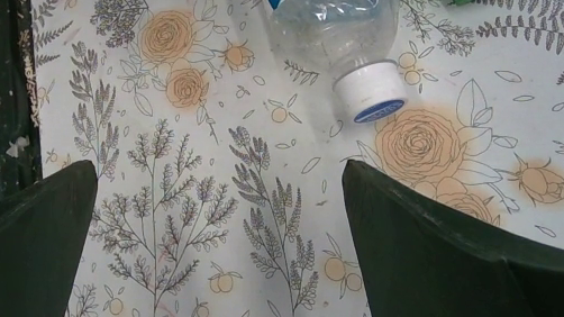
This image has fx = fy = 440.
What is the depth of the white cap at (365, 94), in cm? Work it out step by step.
Physical size ≈ 2.8 cm
Opposite edges: (343, 104), (401, 80)
Size in pixels = √((401 − 343)² + (104 − 80)²) = 63 px
Distance from the camera = focal length × physical size / size in pixels = 440 × 2.8 / 63 = 19.6 cm
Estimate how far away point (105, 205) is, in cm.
28.0
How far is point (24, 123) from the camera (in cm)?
33.0
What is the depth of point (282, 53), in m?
0.269
